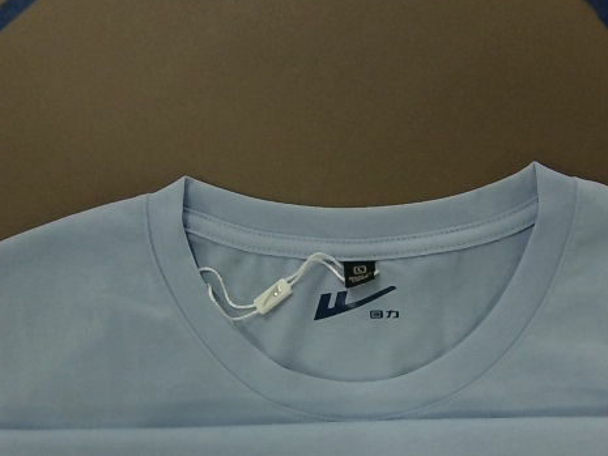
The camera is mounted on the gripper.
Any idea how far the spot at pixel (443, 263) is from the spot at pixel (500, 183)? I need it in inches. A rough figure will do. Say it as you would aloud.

two inches

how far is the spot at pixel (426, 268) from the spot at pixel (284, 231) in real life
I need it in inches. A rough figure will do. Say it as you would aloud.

three inches

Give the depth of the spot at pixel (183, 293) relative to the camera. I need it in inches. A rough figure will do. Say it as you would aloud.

eleven inches

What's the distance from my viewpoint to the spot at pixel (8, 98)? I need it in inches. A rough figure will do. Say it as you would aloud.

twelve inches

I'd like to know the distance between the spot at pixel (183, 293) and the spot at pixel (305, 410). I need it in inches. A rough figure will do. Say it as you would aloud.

three inches

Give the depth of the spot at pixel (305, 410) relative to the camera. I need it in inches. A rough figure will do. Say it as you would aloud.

eleven inches

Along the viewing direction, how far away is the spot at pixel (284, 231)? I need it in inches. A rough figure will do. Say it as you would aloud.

eleven inches

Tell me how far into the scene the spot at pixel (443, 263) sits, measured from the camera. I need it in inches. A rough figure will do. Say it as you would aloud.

eleven inches

